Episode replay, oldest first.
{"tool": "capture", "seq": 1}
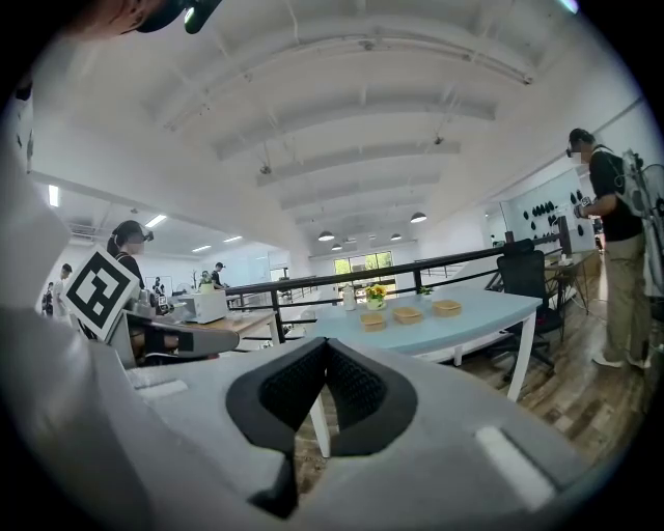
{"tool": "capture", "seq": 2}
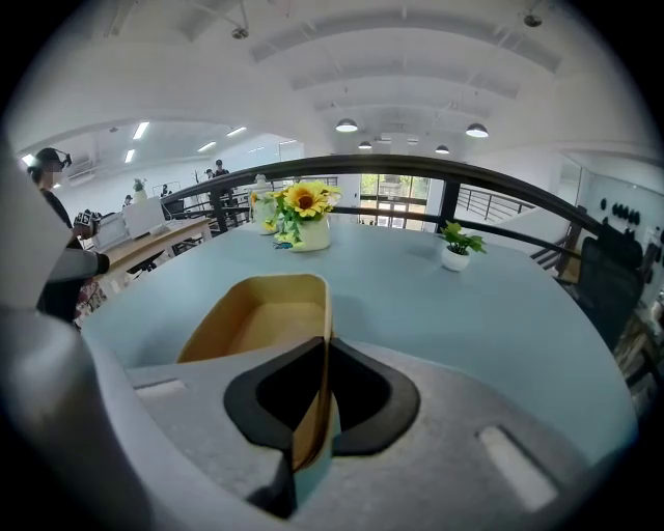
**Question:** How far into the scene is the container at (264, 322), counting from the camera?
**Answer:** 0.17 m

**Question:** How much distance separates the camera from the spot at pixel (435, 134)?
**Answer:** 3.51 m

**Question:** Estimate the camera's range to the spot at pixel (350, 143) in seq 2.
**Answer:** 4.90 m

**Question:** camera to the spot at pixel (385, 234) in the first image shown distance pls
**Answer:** 6.54 m

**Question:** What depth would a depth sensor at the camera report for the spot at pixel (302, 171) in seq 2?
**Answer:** 0.67 m

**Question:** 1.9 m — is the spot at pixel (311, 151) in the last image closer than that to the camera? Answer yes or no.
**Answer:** no

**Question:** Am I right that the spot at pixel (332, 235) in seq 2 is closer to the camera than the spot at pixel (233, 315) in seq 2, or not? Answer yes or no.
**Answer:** no

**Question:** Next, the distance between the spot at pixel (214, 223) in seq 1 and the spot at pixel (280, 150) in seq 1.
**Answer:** 2.07 m

